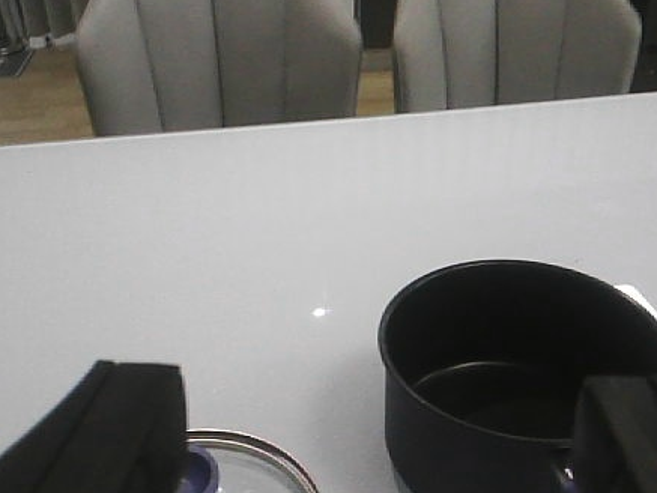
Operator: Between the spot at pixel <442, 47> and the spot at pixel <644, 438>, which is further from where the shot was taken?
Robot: The spot at pixel <442, 47>
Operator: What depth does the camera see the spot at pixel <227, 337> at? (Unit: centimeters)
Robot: 57.3 cm
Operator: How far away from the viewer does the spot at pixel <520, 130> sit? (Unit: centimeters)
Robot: 91.9 cm
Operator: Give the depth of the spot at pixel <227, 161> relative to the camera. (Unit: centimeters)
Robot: 85.1 cm
